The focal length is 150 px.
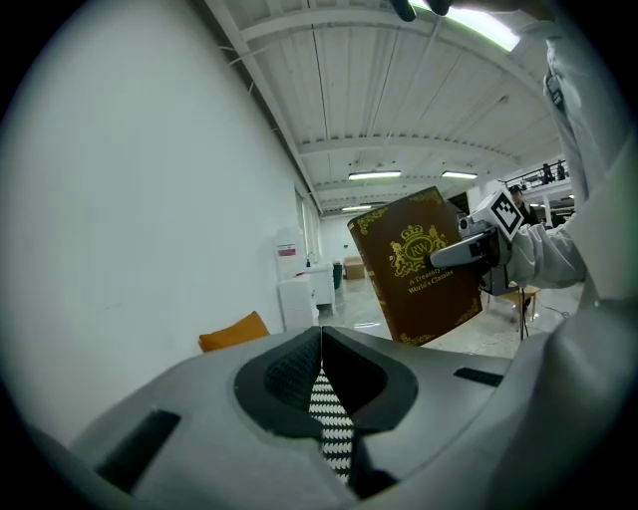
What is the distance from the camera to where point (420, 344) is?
196 mm

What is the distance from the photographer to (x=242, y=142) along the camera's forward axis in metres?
0.955

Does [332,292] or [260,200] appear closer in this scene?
[260,200]

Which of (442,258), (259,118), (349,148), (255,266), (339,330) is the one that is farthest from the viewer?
(349,148)

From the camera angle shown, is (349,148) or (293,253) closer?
(293,253)

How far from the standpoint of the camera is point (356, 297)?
286.0 cm

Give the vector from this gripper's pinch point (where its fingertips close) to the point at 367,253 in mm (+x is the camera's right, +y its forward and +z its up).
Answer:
(68, 113, 54)

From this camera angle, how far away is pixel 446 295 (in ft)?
0.629

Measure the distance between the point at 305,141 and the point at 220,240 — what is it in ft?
7.360

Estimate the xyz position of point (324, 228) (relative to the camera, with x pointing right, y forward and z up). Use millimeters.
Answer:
(218, 4714, 793)

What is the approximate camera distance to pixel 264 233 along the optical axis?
1.270m

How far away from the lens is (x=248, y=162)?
105.6cm

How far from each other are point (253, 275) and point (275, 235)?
0.588 m

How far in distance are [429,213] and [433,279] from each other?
10.5cm

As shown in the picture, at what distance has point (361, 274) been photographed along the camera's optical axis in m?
4.271

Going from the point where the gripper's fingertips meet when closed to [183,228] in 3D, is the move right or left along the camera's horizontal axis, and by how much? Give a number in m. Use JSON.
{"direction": "left", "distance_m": 0.560}

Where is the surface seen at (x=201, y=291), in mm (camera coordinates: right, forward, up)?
(-513, 564, -168)

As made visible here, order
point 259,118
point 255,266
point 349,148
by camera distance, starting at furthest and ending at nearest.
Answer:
1. point 349,148
2. point 259,118
3. point 255,266

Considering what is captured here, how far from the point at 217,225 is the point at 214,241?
92mm

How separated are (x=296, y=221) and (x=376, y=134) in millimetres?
1951

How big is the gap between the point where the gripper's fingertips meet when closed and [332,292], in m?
2.274

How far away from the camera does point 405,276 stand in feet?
0.683

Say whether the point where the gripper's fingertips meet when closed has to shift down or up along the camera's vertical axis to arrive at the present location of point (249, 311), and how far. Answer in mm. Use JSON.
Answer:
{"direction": "down", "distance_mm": 323}

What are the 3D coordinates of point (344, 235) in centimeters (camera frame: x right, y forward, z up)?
(84.2, 466.7, 56.8)

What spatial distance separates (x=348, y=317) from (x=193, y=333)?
2008 mm

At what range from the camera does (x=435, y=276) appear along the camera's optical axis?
198 millimetres
